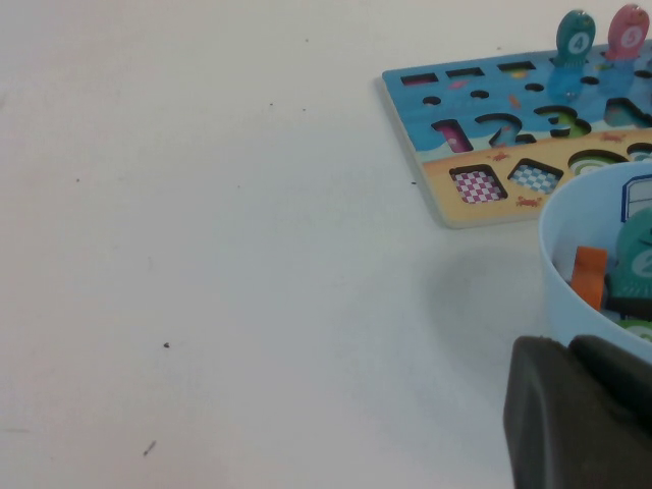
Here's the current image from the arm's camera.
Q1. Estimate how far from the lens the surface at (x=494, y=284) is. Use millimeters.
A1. It's about 335 mm away.

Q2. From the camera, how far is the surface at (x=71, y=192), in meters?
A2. About 0.415 m from the camera.

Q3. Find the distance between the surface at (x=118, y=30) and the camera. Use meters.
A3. It's roughly 0.596 m from the lens.

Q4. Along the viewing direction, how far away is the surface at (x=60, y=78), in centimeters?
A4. Looks like 53.1 cm.

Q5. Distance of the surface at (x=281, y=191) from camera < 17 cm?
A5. No

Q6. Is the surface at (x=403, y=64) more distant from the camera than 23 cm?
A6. Yes

